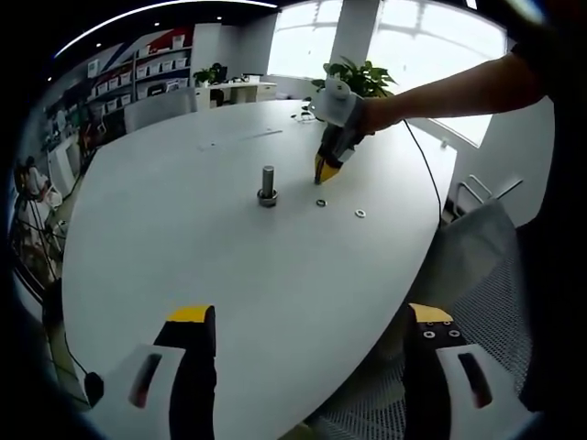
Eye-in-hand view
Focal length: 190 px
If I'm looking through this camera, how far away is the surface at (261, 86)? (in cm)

approx. 237 cm

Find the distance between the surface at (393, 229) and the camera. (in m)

approx. 0.32 m

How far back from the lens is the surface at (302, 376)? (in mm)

approx. 147 mm

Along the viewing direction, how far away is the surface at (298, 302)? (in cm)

approx. 21 cm

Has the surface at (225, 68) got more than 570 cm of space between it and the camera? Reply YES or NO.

NO

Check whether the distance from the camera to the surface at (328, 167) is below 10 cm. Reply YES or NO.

NO

